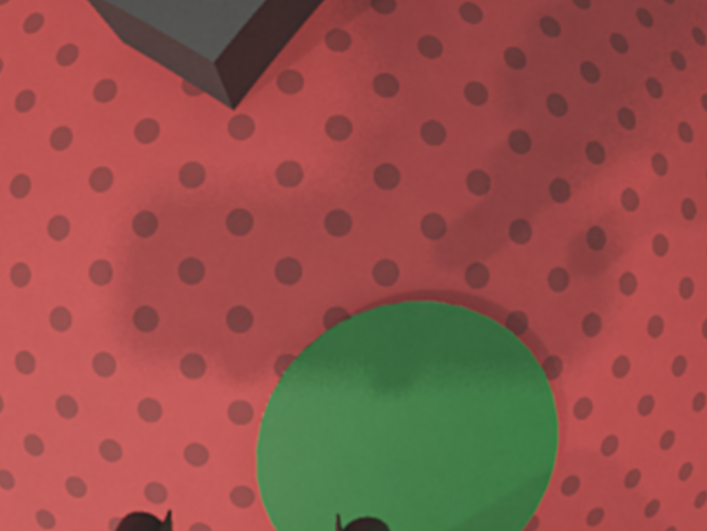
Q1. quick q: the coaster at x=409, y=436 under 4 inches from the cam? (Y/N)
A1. N

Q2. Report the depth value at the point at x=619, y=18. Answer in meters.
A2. 0.170 meters

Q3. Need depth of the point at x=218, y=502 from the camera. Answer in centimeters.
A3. 15.7 centimeters

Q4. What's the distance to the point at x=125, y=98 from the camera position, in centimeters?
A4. 15.1 centimeters

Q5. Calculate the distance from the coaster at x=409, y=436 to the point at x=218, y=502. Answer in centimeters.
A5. 6.7 centimeters

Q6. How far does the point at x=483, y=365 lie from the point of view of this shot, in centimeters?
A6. 16.1 centimeters

